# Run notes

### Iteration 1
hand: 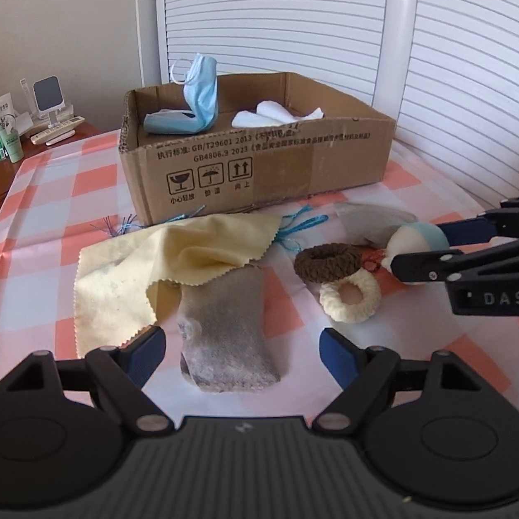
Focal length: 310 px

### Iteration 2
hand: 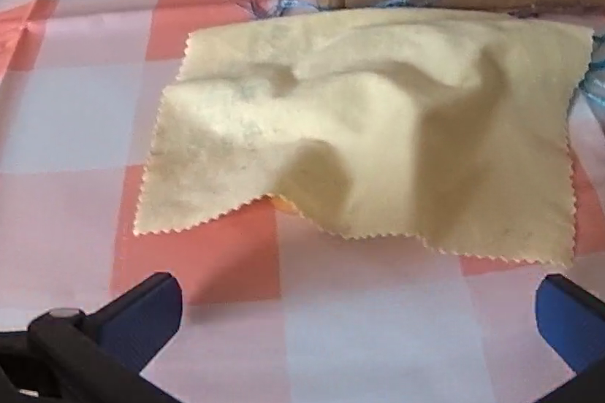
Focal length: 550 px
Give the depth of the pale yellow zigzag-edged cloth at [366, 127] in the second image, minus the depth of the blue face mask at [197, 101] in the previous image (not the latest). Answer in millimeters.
-161 millimetres
